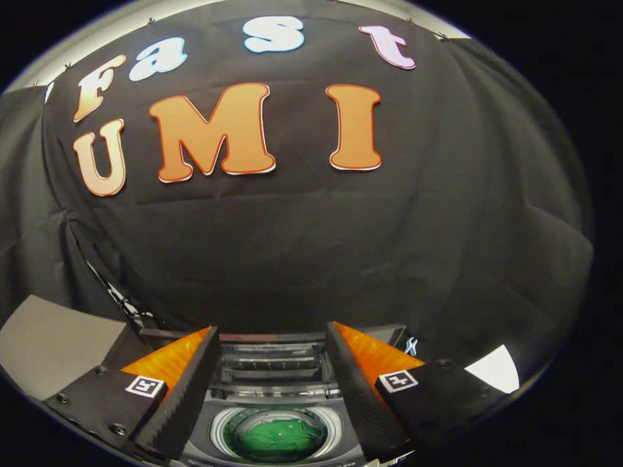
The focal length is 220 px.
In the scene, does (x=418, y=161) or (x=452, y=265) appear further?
(x=452, y=265)

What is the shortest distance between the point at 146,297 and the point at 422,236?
1301 millimetres

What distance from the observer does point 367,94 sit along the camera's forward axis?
0.558 metres

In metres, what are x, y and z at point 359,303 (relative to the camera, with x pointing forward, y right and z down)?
(0.837, 0.199, 0.314)

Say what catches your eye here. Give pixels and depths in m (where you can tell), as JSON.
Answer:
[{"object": "thin rod", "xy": [116, 294], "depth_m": 0.823}, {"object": "small grey top-loading washing machine", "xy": [273, 389]}]

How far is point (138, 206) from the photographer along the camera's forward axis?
611 millimetres

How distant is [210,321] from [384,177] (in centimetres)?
98.7

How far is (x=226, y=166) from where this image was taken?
22.89 inches

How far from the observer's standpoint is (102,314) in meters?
0.771

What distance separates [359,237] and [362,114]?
450 mm

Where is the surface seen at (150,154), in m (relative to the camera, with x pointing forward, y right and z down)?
(0.535, -0.497, -0.303)

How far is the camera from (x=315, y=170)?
2.050 ft

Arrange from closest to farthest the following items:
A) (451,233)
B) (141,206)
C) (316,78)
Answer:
1. (316,78)
2. (141,206)
3. (451,233)

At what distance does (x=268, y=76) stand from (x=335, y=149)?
0.332 m

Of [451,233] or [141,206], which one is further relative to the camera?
[451,233]

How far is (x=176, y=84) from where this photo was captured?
0.455 meters

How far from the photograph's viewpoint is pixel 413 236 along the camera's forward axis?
2.459 feet

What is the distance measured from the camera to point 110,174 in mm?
537
